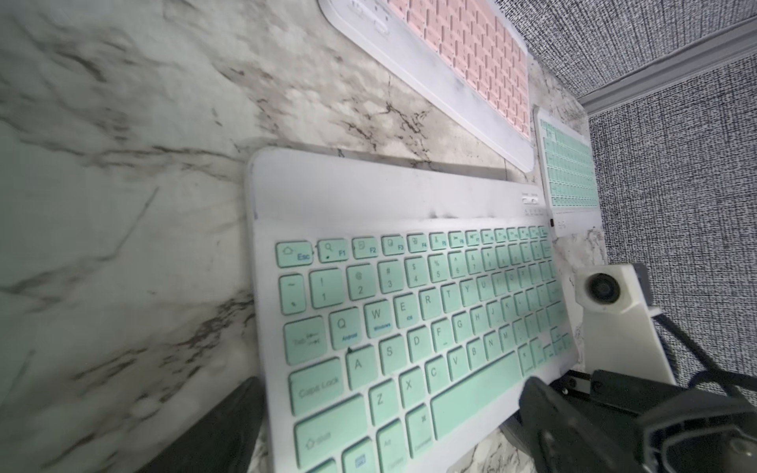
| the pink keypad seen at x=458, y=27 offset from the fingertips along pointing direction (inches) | 7 |
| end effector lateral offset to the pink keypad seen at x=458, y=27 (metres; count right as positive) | 0.06 |
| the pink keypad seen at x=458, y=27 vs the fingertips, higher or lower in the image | higher |
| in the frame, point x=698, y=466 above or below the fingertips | below |
